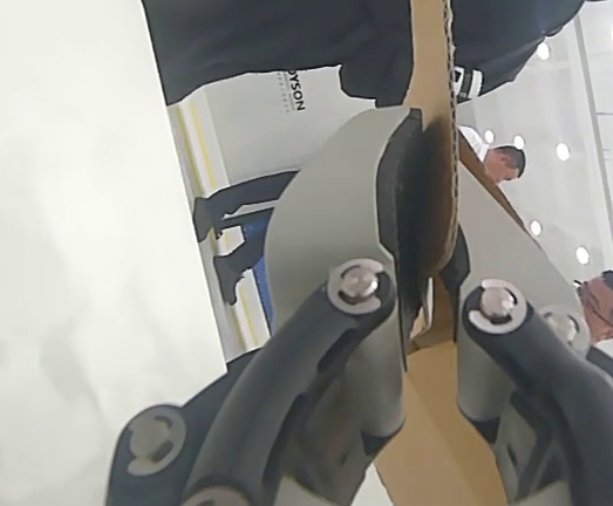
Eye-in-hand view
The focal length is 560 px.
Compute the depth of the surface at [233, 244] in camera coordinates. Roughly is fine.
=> 336cm from the camera.
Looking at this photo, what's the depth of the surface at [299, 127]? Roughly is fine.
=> It's about 329cm away.
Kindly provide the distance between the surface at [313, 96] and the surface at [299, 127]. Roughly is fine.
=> About 20cm, straight-line.
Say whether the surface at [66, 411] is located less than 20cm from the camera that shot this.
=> No.
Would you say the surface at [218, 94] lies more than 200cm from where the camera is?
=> Yes.
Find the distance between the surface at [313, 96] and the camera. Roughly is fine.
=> About 324cm from the camera.
